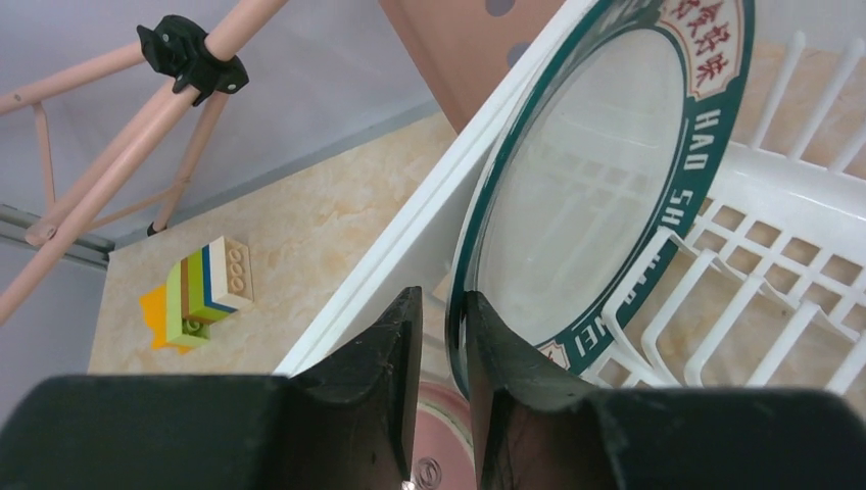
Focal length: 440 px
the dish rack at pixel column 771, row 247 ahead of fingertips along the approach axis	0.082 meters.
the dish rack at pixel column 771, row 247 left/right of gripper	Right.
